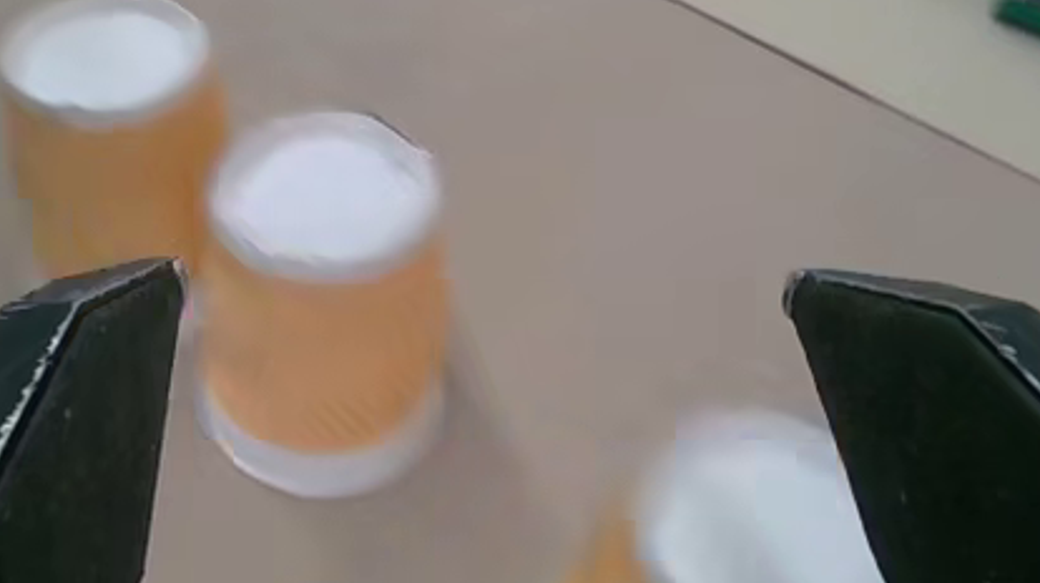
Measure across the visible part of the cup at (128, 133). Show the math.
Actual size: about 5.6 cm
Edges: (11, 148), (225, 121)
Size in the image = sqrt((225 - 11)^2 + (148 - 121)^2) = 216 px
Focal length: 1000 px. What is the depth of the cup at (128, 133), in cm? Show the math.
Depth = focal length * actual size / size in the image = 1000 * 5.6 / 216 = 25.9 cm
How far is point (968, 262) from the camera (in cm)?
32.7
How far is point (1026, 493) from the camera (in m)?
0.068
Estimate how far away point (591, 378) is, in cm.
28.6
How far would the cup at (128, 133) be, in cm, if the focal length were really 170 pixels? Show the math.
Depth = focal length * actual size / size in the image = 170 * 5.6 / 216 = 4.4 cm
